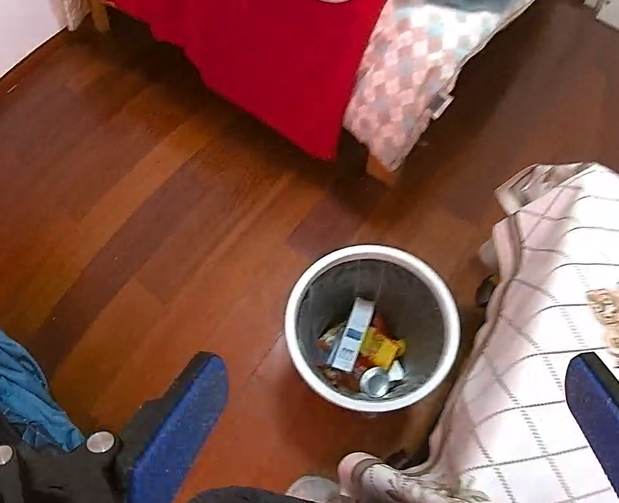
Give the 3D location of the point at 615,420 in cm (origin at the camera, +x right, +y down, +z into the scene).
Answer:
(6.9, 4.1, 7.0)

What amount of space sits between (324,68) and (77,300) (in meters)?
0.763

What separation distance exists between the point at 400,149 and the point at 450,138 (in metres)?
0.417

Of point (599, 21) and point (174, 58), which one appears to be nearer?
point (174, 58)

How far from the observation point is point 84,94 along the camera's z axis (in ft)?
3.908

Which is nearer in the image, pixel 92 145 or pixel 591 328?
pixel 591 328

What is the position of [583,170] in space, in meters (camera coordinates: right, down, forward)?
(0.429, -0.129, 0.537)

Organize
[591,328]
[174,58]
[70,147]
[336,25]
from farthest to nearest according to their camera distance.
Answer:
[174,58] → [70,147] → [336,25] → [591,328]

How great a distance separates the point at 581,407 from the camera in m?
0.088

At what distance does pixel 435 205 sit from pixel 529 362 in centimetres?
67.0

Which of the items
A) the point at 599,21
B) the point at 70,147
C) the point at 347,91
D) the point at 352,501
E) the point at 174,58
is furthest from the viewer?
the point at 599,21

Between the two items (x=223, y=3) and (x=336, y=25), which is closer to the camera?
(x=336, y=25)

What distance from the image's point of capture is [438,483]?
1.268 ft

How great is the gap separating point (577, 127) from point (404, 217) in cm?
80.5

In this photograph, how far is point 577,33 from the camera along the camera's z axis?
5.042 ft

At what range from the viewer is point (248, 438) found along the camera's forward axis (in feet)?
2.442

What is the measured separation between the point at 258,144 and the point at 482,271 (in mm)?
667

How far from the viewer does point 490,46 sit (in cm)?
137.2

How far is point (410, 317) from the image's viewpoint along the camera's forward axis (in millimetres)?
696

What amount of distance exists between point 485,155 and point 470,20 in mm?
532

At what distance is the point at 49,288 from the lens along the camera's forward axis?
0.878m

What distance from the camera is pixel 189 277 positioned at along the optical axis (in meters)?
0.902

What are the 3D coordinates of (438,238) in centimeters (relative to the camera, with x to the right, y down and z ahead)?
(30.9, -3.1, 95.5)
